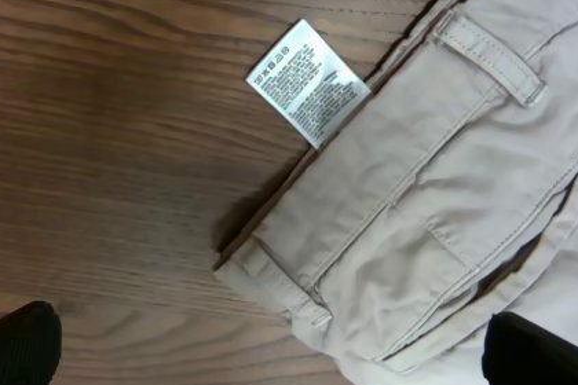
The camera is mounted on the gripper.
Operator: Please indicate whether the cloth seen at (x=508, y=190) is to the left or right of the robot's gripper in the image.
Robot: right
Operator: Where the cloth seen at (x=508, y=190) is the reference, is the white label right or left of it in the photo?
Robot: left
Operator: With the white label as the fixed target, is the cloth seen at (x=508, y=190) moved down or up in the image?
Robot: up
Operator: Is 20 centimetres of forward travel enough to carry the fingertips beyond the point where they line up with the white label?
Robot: yes
